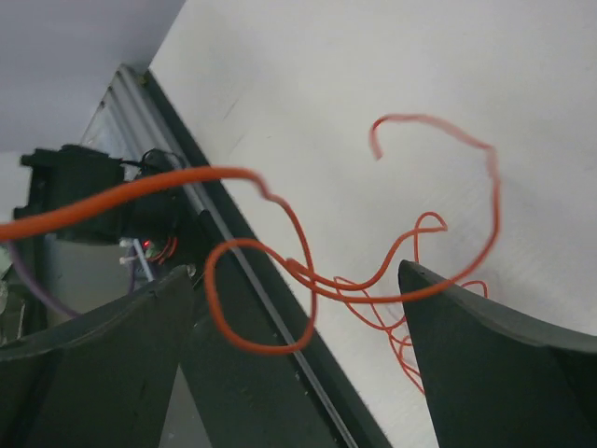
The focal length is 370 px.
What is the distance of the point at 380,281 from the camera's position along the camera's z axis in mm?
272

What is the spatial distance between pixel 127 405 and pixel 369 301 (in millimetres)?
201

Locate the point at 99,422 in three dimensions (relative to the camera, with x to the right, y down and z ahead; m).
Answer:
(-0.044, 0.042, 0.078)

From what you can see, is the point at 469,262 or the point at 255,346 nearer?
the point at 469,262

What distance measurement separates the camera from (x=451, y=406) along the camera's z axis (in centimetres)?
10.0

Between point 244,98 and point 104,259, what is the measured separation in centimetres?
32.3

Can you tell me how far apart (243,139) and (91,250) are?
1.110ft

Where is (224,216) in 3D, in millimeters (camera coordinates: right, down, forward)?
(-80, -14, 389)

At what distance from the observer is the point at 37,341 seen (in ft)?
0.254

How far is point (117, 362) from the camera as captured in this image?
0.282 ft

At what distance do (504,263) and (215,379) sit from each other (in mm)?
275

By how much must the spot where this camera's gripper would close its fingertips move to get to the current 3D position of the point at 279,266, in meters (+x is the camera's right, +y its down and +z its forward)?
(-0.017, 0.016, 0.183)

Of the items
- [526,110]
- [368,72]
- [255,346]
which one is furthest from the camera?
[255,346]

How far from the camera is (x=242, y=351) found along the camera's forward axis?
338mm

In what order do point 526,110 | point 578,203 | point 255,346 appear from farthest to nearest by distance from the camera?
point 255,346 > point 526,110 > point 578,203

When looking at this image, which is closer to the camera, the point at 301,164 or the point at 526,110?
the point at 526,110

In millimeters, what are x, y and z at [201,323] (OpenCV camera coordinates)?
(-102, 98, 377)

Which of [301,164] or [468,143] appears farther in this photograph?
[301,164]

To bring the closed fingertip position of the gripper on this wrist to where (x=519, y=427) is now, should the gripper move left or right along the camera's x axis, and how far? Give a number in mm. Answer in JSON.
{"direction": "right", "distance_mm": 45}

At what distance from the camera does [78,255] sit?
577 mm

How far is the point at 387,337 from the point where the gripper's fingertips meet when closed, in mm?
144

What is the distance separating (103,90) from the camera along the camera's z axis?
0.591m

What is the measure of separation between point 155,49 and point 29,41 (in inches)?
6.57

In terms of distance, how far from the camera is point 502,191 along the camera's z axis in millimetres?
231

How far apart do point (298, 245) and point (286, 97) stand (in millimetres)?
146

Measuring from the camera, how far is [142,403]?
99 millimetres

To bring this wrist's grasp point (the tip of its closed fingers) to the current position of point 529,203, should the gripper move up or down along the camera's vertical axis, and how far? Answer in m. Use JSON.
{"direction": "up", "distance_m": 0.034}
